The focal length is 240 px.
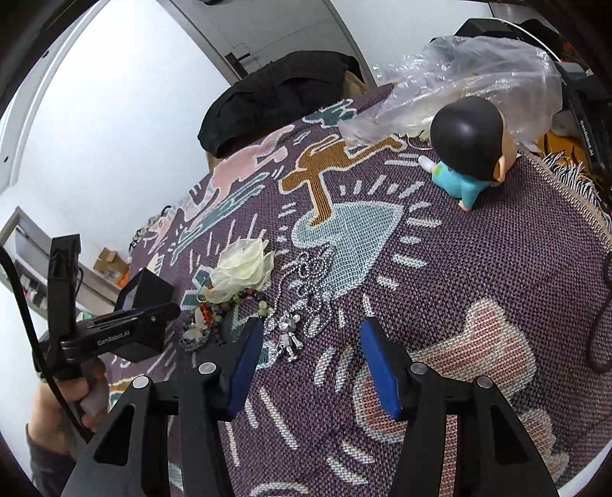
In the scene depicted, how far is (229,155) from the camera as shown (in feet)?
1.963

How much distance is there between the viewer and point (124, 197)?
1.560m

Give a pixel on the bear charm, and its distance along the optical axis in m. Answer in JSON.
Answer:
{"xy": [289, 338], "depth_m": 0.173}

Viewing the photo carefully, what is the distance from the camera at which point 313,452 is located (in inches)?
4.69

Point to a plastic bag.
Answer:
[478,73]

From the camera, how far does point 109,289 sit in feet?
6.677

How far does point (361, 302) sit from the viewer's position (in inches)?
6.57

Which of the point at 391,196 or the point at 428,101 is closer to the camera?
the point at 428,101

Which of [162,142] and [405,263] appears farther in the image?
[162,142]

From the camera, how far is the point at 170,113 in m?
1.206

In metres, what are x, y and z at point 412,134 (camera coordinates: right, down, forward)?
(0.118, -0.149, 0.224)

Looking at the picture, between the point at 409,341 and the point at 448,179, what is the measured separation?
132 mm

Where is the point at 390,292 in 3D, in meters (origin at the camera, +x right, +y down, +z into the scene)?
(0.057, 0.021, 0.158)

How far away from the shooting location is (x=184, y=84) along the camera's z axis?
3.568 ft

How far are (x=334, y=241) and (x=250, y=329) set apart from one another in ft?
0.435

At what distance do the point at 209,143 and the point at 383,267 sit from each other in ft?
2.080

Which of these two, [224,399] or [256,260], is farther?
[256,260]

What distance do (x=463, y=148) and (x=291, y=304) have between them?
178 millimetres

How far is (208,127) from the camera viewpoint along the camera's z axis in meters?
0.578
